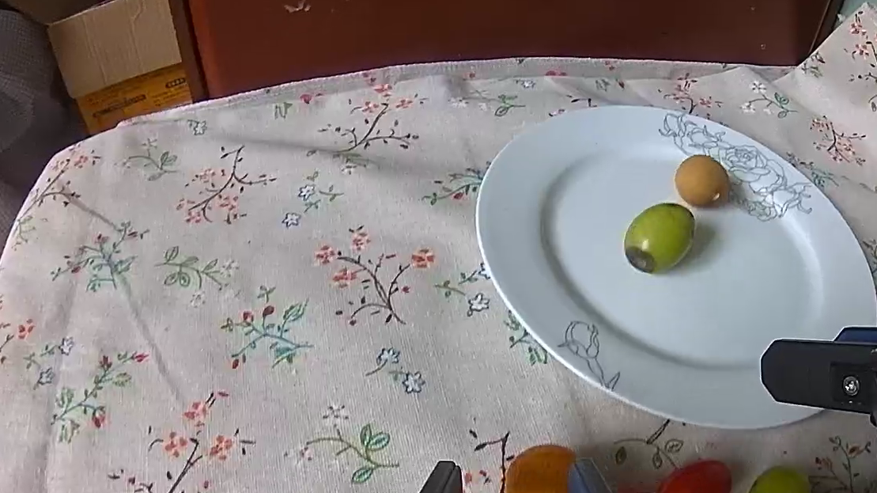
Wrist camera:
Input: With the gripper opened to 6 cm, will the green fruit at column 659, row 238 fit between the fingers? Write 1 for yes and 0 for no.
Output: 1
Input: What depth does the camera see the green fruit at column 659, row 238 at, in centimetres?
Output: About 25.1 cm.
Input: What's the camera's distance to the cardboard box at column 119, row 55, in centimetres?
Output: About 34.3 cm.
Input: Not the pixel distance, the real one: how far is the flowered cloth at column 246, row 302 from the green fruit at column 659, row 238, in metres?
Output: About 0.184 m.
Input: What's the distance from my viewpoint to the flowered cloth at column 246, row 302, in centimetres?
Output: About 24.1 cm.
